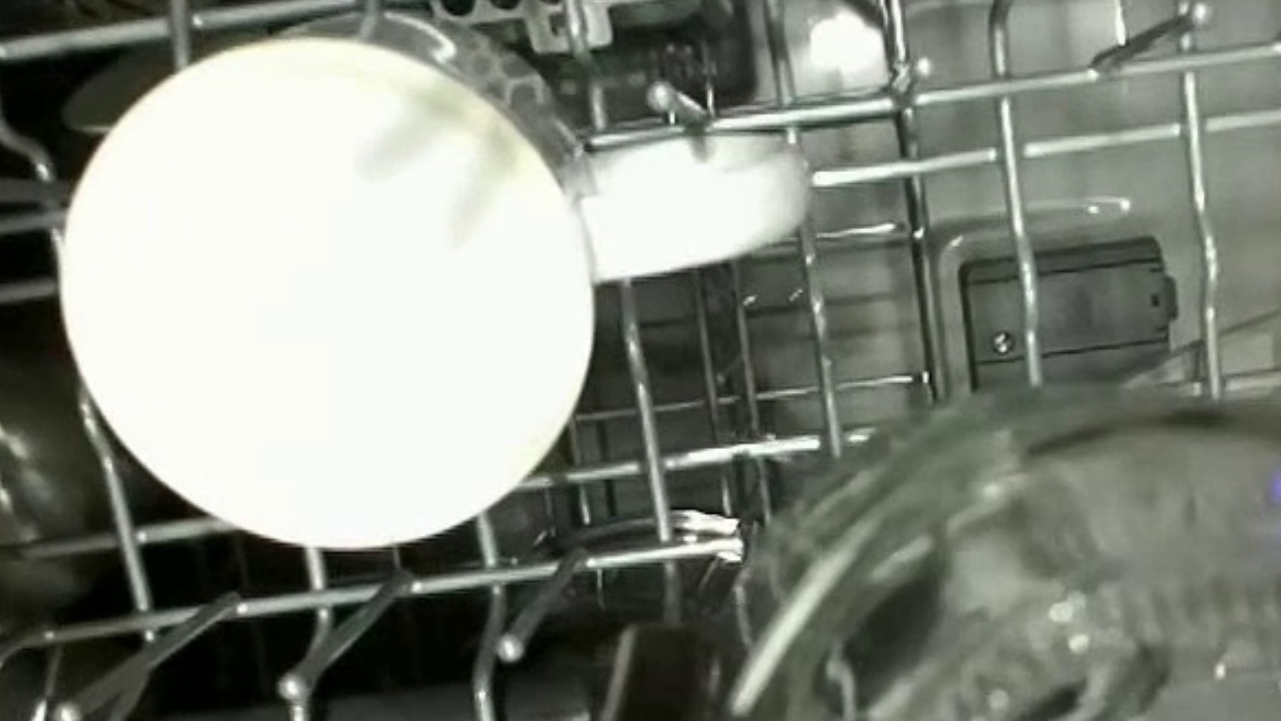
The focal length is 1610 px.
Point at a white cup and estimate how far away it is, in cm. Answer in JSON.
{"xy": [332, 293], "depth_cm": 25.1}
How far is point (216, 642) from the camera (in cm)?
37.4
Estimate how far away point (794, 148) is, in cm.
28.6
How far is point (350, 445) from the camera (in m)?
0.26
